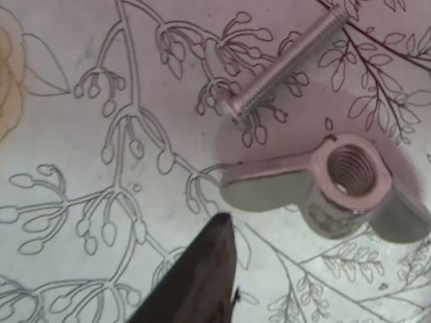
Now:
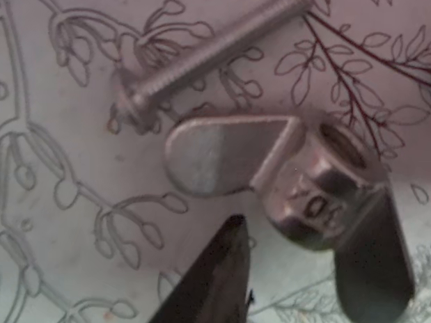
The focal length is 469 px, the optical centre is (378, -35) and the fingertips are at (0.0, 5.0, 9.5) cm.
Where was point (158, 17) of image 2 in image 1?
[232, 25]
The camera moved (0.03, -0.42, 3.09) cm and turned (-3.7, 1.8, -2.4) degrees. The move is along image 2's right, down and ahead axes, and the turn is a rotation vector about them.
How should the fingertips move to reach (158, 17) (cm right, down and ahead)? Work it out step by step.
Match in image 1: (232, 25)
Lens distortion: small
Without the rotation = (232, 25) rotated by (3.7, -1.8, 2.4) degrees = (215, -12)
Parallax in x = 215 − 158 = 57 px
Pixels from centre = 215 − 378 = -163 px
Depth = (focal length × move right − pixels from centre × move ahead) ÷ parallax = (469 × 0.03 − (-163) × 3.09) ÷ 57 = (14.07 − (-503.67)) ÷ 57 = 517.74 ÷ 57 = 9.1 cm
Right of the camera = (x − centre x) × depth ÷ focal length = (158 − 378) × 9.1 ÷ 469 = -4.3 cm
Down from the camera = (y − centre y) × depth ÷ focal length = (17 − (-35)) × 9.1 ÷ 469 = 1.0 cm
Offset = (right, down, depth) − fingertips = (-4.3, 1.0, 9.1) − (0.0, 5.0, 9.5) = (-4.3, -4.0, -0.4) cm
Would closing now pinch that exact spot? no
